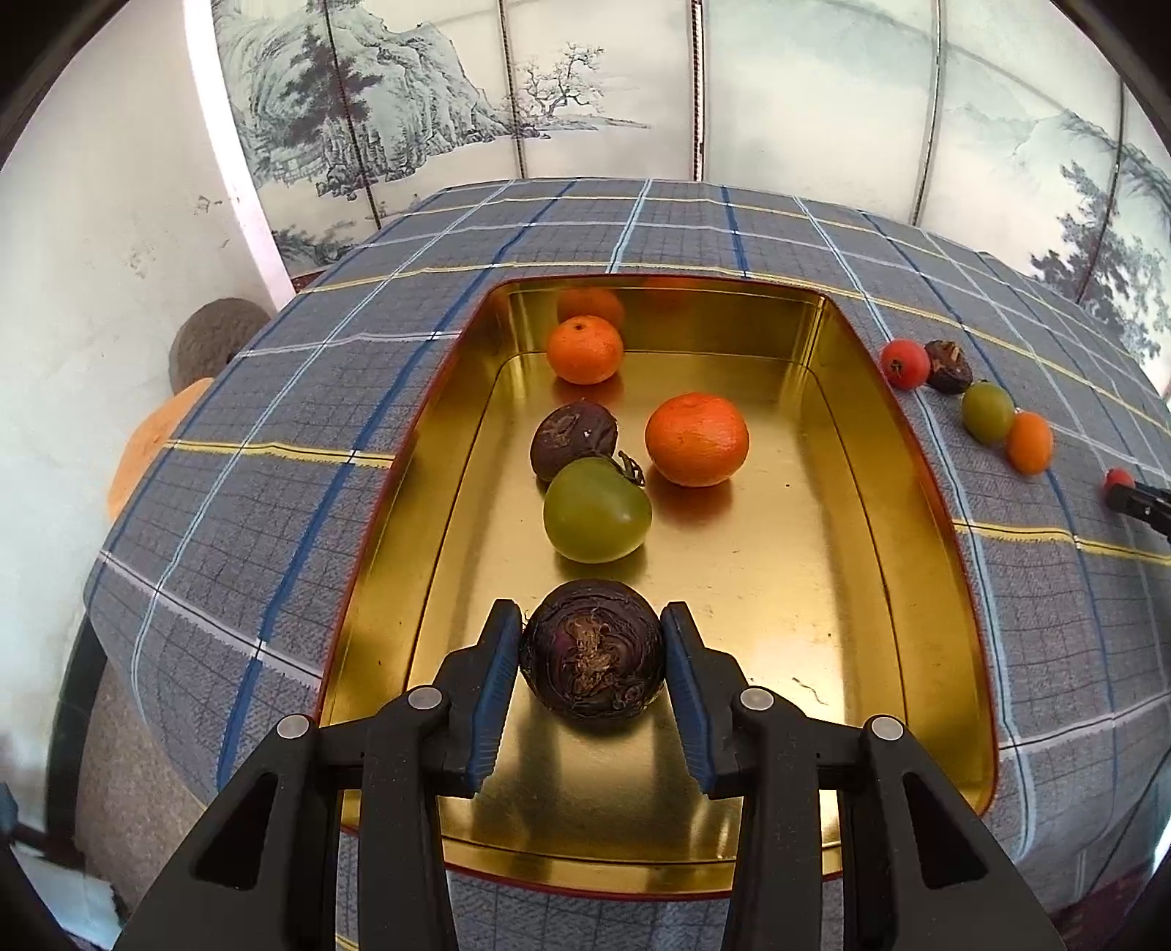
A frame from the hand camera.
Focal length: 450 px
> Figure out whether the dark wrinkled fruit at (591, 645) or the green tomato at (595, 513) is nearer the camera. Answer in JSON.
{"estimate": "dark wrinkled fruit"}
> Planning a pinch grasp: is the orange fruit at (697, 437) narrower than the 0.02 meters finger gap? Answer in JSON.
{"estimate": false}
> From this photo, how wide is the green tomato at (595, 513) (m)? Answer in JSON.
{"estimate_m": 0.036}
> What's the depth of the gold tin tray at (819, 566) in this frame (m)? Answer in JSON.
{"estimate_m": 0.156}
